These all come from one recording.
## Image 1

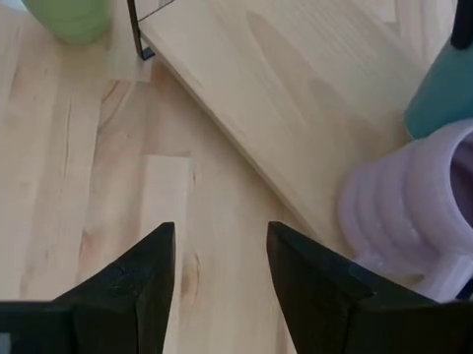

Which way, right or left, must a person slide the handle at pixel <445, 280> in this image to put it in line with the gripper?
left
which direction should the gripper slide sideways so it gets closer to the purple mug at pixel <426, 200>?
right
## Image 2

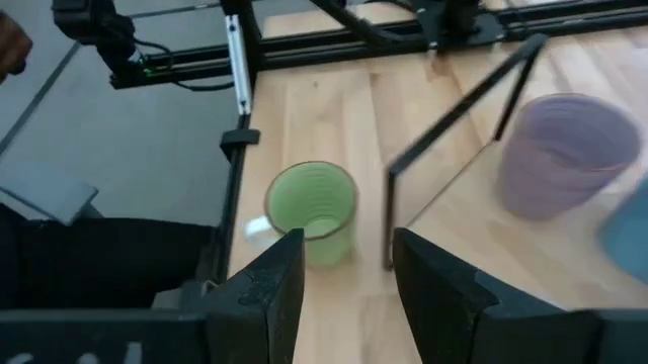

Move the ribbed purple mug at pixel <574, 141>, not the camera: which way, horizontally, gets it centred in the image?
left
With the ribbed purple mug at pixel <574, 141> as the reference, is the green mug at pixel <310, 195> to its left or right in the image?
left
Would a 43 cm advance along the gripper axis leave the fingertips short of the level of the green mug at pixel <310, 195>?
Nope.
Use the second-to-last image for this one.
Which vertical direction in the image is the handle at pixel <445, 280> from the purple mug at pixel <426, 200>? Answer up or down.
down
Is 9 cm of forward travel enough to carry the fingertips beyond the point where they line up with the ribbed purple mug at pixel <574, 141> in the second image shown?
Nope.
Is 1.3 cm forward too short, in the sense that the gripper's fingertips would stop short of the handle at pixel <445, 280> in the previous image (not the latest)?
Yep.
